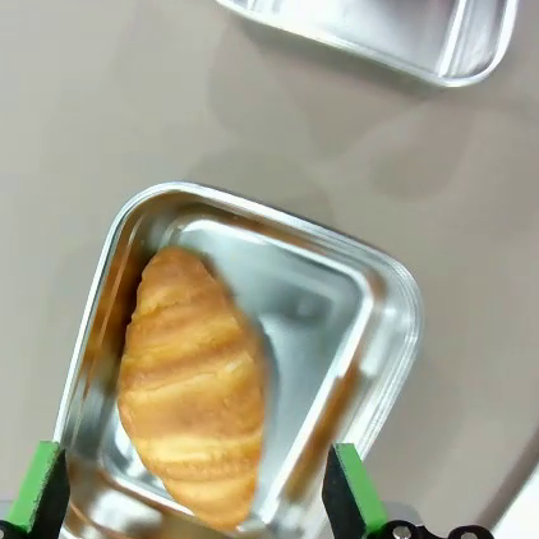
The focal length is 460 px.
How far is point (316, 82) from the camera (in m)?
0.198
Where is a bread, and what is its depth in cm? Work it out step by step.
Position in the image: (193, 372)
Opposite edges: (118, 384), (264, 392)
Size in pixels = √((264 − 118)² + (392 − 384)²) = 146 px
Actual size ≈ 6.8 cm
Distance = focal length × actual size ÷ size in pixels = 460 × 6.8 ÷ 146 = 21.4 cm
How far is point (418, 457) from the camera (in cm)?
22.8
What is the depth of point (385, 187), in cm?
20.3
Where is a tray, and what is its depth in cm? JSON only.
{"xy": [335, 305], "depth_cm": 21.6}
